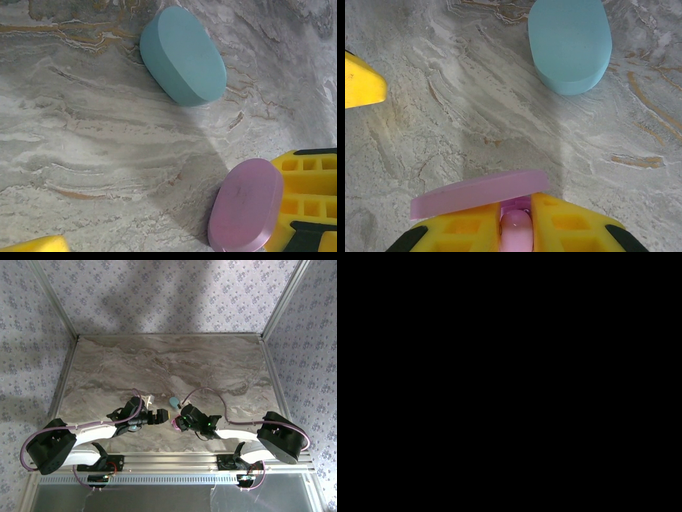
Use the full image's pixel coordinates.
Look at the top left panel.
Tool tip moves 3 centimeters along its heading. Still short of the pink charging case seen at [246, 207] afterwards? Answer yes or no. Yes
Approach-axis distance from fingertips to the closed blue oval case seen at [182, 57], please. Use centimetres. 7.8 centimeters
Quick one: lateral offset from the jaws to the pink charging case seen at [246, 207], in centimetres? Right by 3.1 centimeters
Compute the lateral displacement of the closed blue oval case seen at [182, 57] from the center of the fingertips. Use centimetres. Left by 0.6 centimeters
